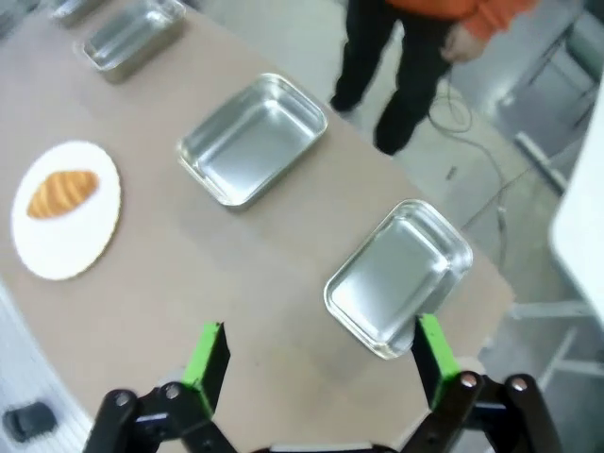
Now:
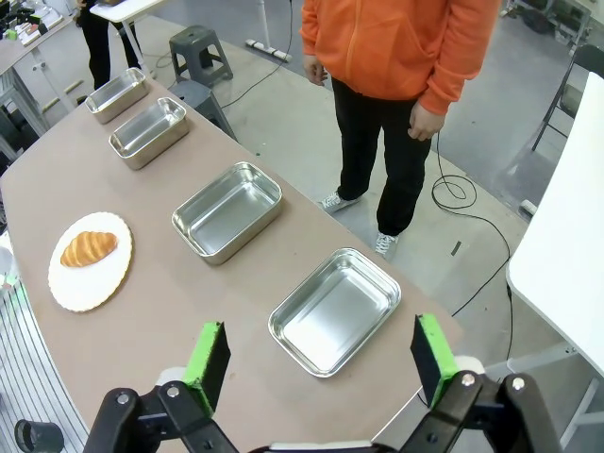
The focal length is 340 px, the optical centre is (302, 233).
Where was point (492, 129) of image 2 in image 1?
[491, 56]
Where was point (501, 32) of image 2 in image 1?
out of view
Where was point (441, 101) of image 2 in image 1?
[489, 29]
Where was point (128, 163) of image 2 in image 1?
[107, 76]
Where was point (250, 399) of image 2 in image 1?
[295, 380]
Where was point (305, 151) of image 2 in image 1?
[292, 57]
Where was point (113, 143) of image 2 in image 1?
[88, 52]
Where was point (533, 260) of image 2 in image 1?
[575, 221]
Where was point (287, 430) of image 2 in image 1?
[339, 411]
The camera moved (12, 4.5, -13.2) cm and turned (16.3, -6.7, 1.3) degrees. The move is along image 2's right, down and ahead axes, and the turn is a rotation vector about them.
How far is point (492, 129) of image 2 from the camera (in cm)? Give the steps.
In image 1: (491, 56)
Lens distortion: too large to triangulate
Depth ≈ 192.5 cm
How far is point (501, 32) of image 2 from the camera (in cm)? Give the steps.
In image 1: out of view, so can't triangulate
Depth ≈ 261.1 cm
